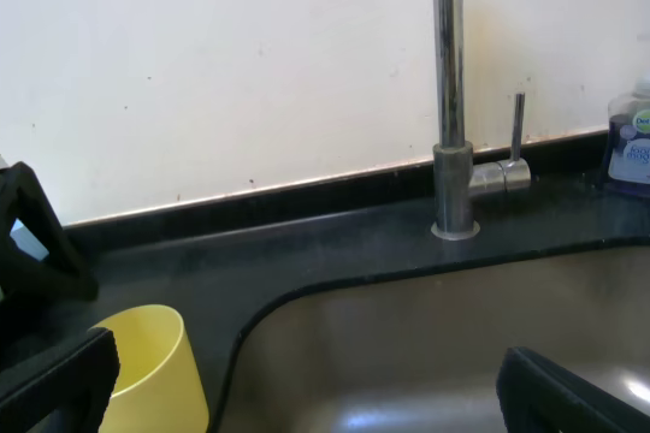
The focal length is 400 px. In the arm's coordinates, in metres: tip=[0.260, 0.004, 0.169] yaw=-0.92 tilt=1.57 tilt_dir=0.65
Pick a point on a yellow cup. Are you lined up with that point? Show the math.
Yellow cup: pixel (158, 397)
Going straight down, the gripper lands: below the picture
Error right in the picture ≈ -0.102 m
Error up in the picture ≈ 0.066 m
Picture right, in the arm's axes = (cos(yaw), sin(yaw)) = (cos(-0.92), sin(-0.92)) = (0.606, -0.796)
Picture up, in the arm's axes = (-sin(yaw), cos(yaw)) = (0.796, 0.606)
Move = error right × picture right + error up × picture up = -0.102 × (0.606, -0.796) + 0.066 × (0.796, 0.606) = (-0.009, 0.121) m
New position = tip + move = (0.260, 0.004) + (-0.009, 0.121) = (0.251, 0.125) m
Distance to move = √((-0.009)² + 0.121²) = 0.121 m
Lined up (within 0.02 m)? 0.121 ≥ 0.02, so no
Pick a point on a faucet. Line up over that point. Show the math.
Faucet: pixel (466, 181)
Going straight down, the gripper lands: below the picture
Error right in the picture ≈ 0.128 m
Error up in the picture ≈ 0.288 m
Picture right, in the arm's axes = (cos(yaw), sin(yaw)) = (cos(-0.92), sin(-0.92)) = (0.606, -0.796)
Picture up, in the arm's axes = (-sin(yaw), cos(yaw)) = (0.796, 0.606)
Move = error right × picture right + error up × picture up = 0.128 × (0.606, -0.796) + 0.288 × (0.796, 0.606) = (0.307, 0.073) m
New position = tip + move = (0.260, 0.004) + (0.307, 0.073) = (0.567, 0.077) m
Distance to move = √(0.307² + 0.073²) = 0.316 m
Already lined up (within 0.02 m)? 0.316 ≥ 0.02, so no
